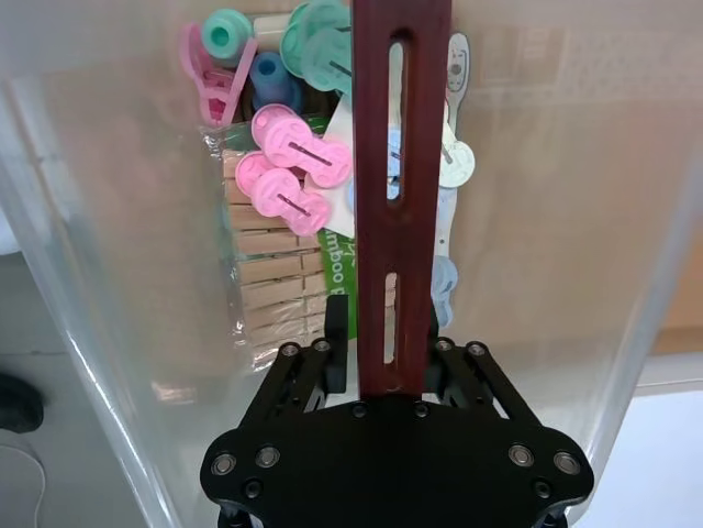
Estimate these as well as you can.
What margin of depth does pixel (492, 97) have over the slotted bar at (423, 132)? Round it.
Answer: The camera's distance to pixel (492, 97) is greater than its distance to the slotted bar at (423, 132) by 15 centimeters.
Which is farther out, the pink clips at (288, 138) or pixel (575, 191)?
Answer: Of the pair the pink clips at (288, 138) and pixel (575, 191), the one farther out is pixel (575, 191).
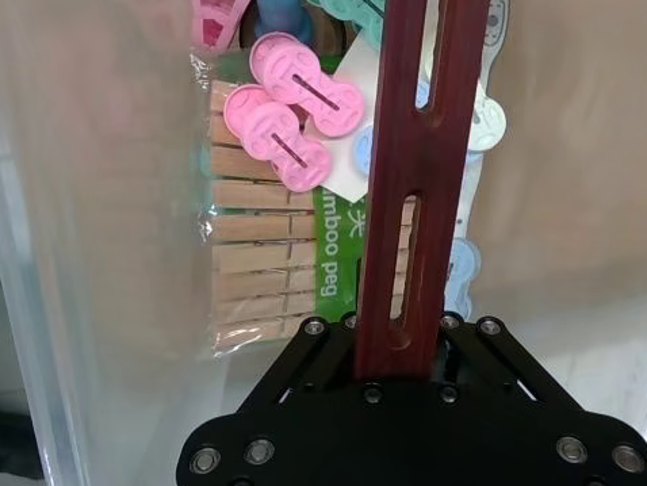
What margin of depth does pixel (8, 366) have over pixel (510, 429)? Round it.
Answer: The camera's distance to pixel (8, 366) is greater than its distance to pixel (510, 429) by 92 centimeters.
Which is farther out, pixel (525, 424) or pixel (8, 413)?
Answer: Of the pair pixel (525, 424) and pixel (8, 413), the one farther out is pixel (8, 413).
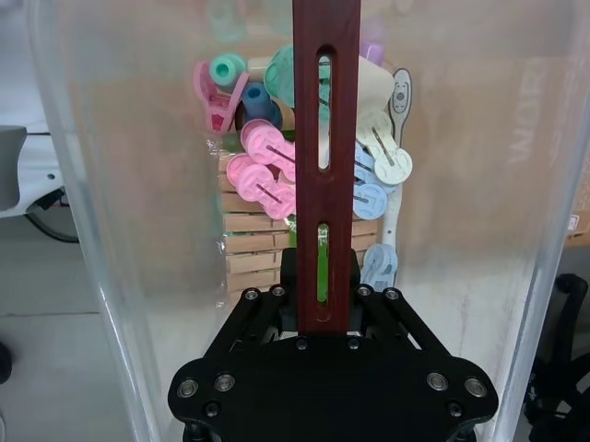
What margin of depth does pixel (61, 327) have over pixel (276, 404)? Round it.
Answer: The camera's distance to pixel (61, 327) is greater than its distance to pixel (276, 404) by 86 centimeters.
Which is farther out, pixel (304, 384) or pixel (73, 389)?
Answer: Of the pair pixel (304, 384) and pixel (73, 389), the one farther out is pixel (73, 389).
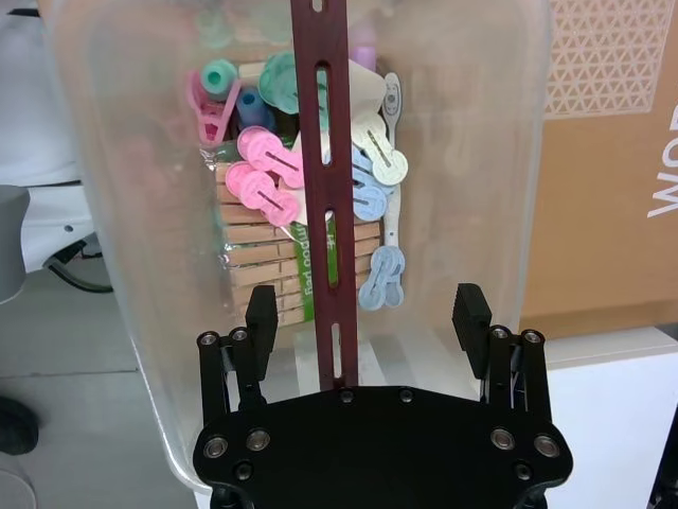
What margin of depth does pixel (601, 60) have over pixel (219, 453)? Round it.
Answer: The camera's distance to pixel (601, 60) is greater than its distance to pixel (219, 453) by 21 centimeters.
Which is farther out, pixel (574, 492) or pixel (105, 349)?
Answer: Of the pair pixel (574, 492) and pixel (105, 349), the one farther out is pixel (105, 349).
